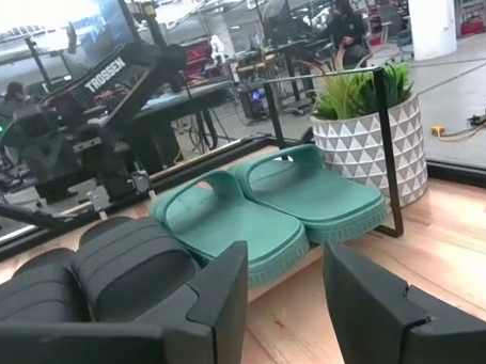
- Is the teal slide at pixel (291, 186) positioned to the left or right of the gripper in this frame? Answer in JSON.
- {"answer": "right"}
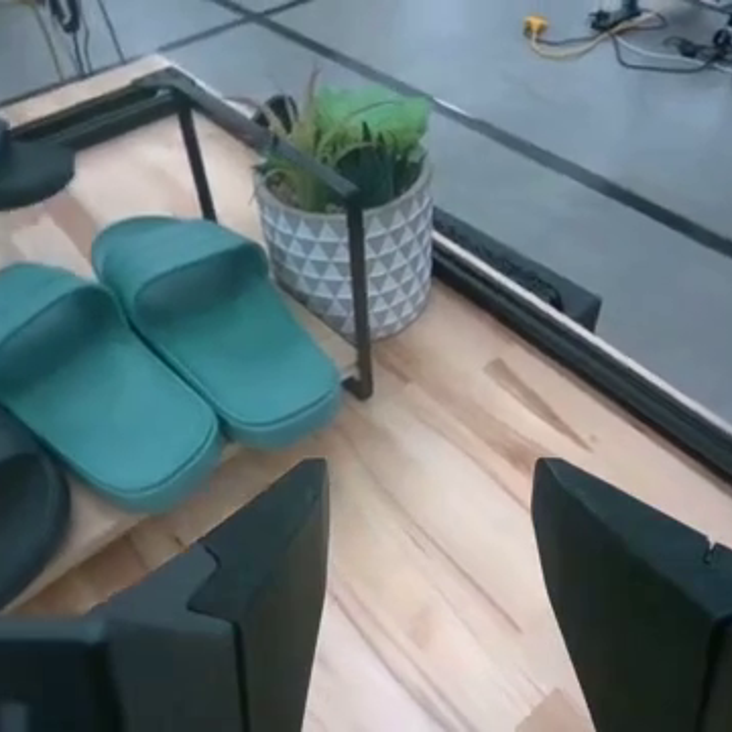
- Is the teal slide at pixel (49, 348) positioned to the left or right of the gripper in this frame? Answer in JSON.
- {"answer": "left"}
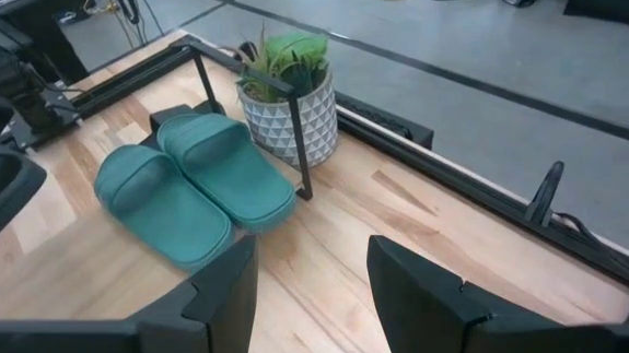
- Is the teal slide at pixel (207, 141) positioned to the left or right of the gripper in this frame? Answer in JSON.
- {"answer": "left"}
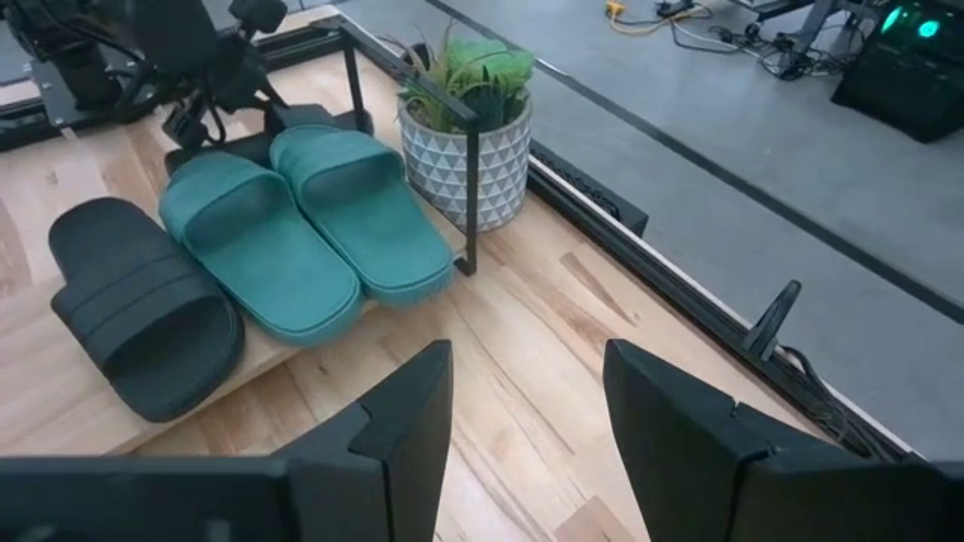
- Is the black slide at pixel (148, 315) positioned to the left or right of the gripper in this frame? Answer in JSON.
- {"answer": "left"}
